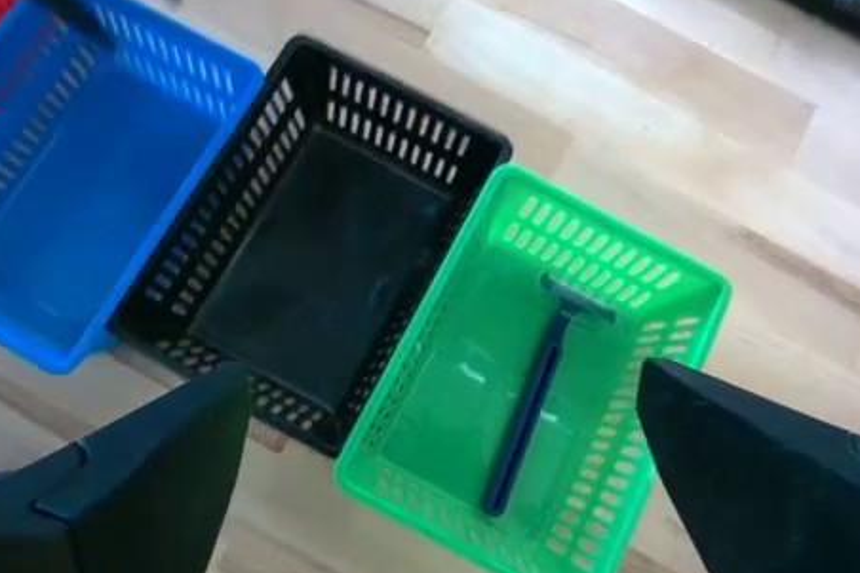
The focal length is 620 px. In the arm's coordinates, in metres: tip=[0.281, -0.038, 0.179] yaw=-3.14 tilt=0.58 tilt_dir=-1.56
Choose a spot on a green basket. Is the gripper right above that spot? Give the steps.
Green basket: at (417, 457)
Going straight down, the gripper lands at: (424, 417)
Error right in the picture ≈ -0.003 m
Error up in the picture ≈ -0.019 m
Picture right, in the arm's axes = (cos(yaw), sin(yaw)) = (cos(-3.14), sin(-3.14)) = (-1.000, -0.002)
Picture up, in the arm's axes = (-sin(yaw), cos(yaw)) = (0.002, -1.000)
Move = error right × picture right + error up × picture up = -0.003 × (-1.000, -0.002) + (-0.019) × (0.002, -1.000) = (0.003, 0.019) m
Goal = tip + move = (0.281, -0.038) + (0.003, 0.019) = (0.284, -0.019) m
Length of the move = √(0.003² + 0.019²) = 0.019 m
Lined up (within 0.02 m)? 0.019 < 0.02, so yes
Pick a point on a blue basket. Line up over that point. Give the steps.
Blue basket: at (12, 216)
Going straight down, the gripper lands at: (424, 417)
Error right in the picture ≈ -0.205 m
Error up in the picture ≈ 0.096 m
Picture right, in the arm's axes = (cos(yaw), sin(yaw)) = (cos(-3.14), sin(-3.14)) = (-1.000, -0.002)
Picture up, in the arm's axes = (-sin(yaw), cos(yaw)) = (0.002, -1.000)
Move = error right × picture right + error up × picture up = -0.205 × (-1.000, -0.002) + 0.096 × (0.002, -1.000) = (0.205, -0.096) m
Goal = tip + move = (0.281, -0.038) + (0.205, -0.096) = (0.486, -0.134) m
Length of the move = √(0.205² + (-0.096)²) = 0.226 m
Lined up to begin with (within 0.02 m)? 0.226 ≥ 0.02, so no
